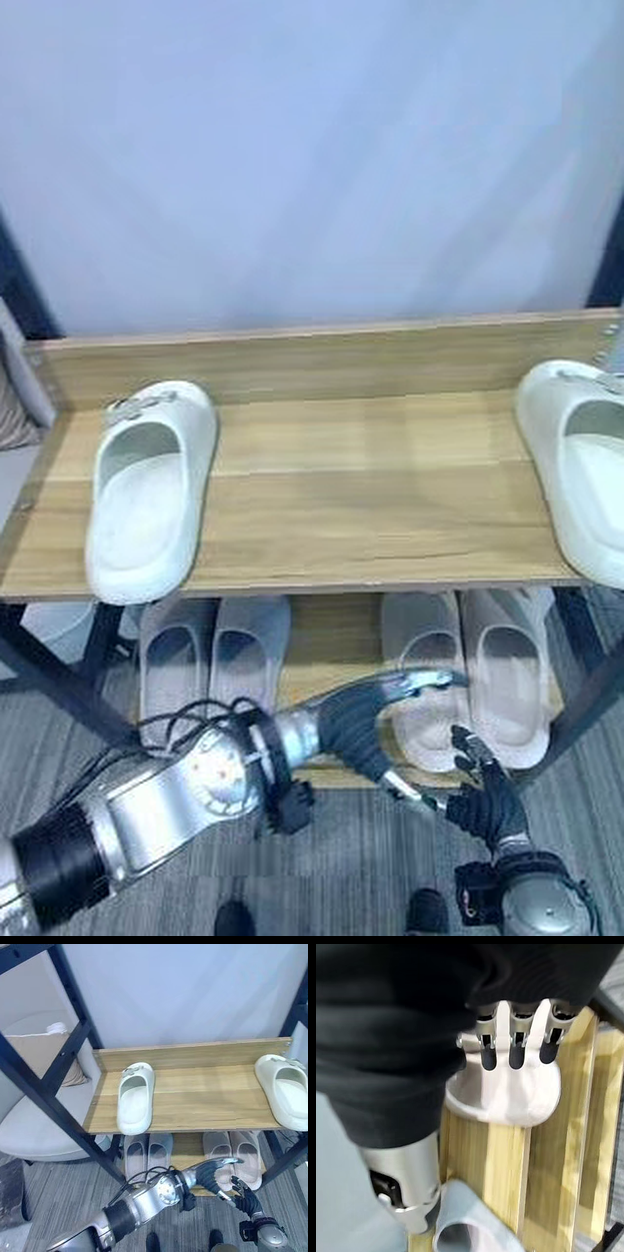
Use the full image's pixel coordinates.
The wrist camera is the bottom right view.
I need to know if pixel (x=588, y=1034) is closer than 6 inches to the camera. No.
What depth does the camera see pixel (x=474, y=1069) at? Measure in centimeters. 31.2
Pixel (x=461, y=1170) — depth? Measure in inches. 15.5
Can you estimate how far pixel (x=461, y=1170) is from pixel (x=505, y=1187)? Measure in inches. 4.7
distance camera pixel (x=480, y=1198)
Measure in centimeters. 34.1
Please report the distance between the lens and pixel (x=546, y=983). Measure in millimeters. 62
